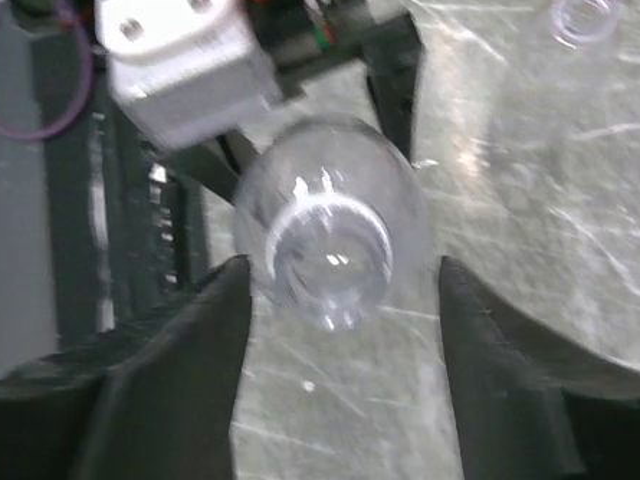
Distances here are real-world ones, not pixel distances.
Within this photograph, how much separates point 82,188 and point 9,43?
0.587 feet

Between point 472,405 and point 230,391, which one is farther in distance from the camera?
point 230,391

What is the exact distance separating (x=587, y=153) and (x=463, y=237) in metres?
0.130

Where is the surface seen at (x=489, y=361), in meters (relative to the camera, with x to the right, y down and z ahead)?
(0.026, 0.019, 0.087)

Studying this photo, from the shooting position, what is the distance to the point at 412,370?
0.478 m

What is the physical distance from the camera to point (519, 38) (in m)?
0.485

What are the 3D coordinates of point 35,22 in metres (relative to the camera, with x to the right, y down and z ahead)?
(-0.286, -0.219, 0.573)

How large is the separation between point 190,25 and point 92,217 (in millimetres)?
434

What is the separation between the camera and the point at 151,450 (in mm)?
87

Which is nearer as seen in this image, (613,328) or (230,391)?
(230,391)

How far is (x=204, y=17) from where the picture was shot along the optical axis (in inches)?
5.83

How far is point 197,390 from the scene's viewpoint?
0.355 ft

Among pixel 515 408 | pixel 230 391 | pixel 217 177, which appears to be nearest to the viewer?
pixel 515 408

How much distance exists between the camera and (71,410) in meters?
0.065

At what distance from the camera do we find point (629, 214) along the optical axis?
1.493ft

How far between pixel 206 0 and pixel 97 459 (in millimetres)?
122

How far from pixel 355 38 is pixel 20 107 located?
488 millimetres

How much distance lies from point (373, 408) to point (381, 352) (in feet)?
0.152

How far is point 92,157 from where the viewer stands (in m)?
0.549

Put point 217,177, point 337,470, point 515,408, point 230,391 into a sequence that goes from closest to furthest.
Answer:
point 515,408, point 230,391, point 217,177, point 337,470

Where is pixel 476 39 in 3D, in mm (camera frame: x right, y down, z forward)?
(142, -182, 493)

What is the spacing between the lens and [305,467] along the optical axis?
48.7cm

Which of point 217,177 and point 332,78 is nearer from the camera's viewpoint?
point 217,177
